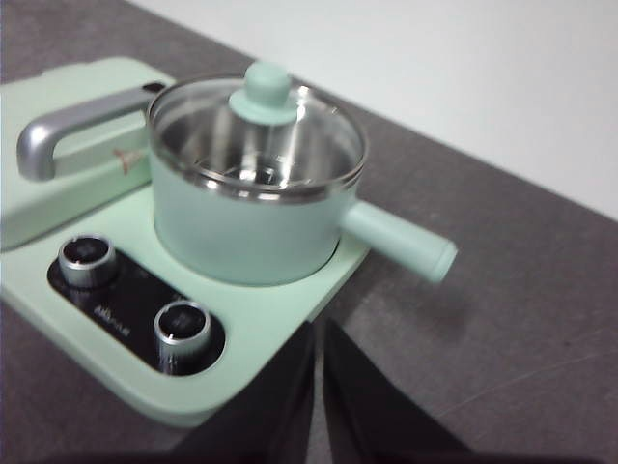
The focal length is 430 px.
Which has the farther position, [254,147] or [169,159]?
[254,147]

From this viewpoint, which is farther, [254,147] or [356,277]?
[356,277]

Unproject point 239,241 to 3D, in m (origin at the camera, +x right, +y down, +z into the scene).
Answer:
(-0.051, 0.007, 0.287)

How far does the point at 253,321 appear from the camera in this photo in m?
0.296

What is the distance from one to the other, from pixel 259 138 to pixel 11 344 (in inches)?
9.13

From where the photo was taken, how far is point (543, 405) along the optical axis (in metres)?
0.357

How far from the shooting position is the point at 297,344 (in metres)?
0.104

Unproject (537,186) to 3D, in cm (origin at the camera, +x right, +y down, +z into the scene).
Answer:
(31.9, -6.4, 63.3)

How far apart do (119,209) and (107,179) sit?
25mm

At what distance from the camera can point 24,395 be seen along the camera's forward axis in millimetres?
282

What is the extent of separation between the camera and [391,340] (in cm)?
37.6

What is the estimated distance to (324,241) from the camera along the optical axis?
0.321m

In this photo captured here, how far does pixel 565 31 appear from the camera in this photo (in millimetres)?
543

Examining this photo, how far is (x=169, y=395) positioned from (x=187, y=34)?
0.728 m

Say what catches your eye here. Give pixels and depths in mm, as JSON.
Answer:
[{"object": "pot handle", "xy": [398, 241], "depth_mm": 298}]

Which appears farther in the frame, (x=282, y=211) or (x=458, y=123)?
(x=458, y=123)

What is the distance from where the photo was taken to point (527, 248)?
513 mm

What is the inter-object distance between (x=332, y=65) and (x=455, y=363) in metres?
0.528
